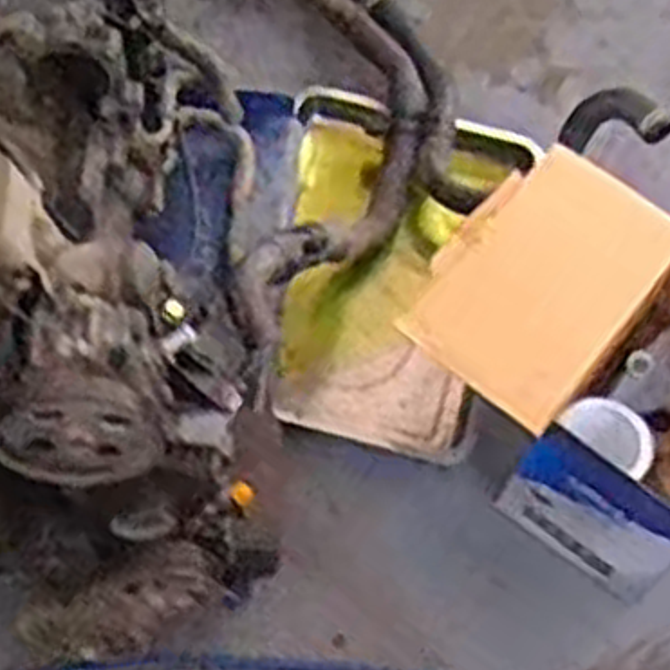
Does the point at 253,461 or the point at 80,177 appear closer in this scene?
the point at 80,177

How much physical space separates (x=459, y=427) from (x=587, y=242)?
275 millimetres

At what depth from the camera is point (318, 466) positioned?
1520mm

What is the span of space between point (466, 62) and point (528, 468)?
695 mm

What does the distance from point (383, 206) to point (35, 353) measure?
849 millimetres

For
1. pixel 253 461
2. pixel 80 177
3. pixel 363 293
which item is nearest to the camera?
pixel 80 177

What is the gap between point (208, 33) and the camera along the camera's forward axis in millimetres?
1996

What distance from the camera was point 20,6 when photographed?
1317 mm

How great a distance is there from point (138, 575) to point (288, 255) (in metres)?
0.455

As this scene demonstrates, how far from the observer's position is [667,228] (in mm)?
1520

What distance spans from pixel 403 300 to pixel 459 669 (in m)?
0.477

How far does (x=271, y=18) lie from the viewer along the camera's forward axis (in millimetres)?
1977

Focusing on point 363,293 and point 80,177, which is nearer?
point 80,177

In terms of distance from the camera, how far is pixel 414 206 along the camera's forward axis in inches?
67.23

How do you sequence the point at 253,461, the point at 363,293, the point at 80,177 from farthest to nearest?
the point at 363,293, the point at 253,461, the point at 80,177

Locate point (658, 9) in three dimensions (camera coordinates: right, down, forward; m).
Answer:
(0.478, -0.489, 1.990)

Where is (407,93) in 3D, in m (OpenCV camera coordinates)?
(0.095, -0.325, 1.739)

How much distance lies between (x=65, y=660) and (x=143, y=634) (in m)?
0.102

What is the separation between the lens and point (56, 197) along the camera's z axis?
4.498 ft

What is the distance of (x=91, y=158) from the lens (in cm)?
137.6

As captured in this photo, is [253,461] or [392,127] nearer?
[253,461]

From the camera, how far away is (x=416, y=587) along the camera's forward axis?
1.503 meters

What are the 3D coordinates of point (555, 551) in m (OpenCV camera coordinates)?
(0.246, 0.246, 1.519)
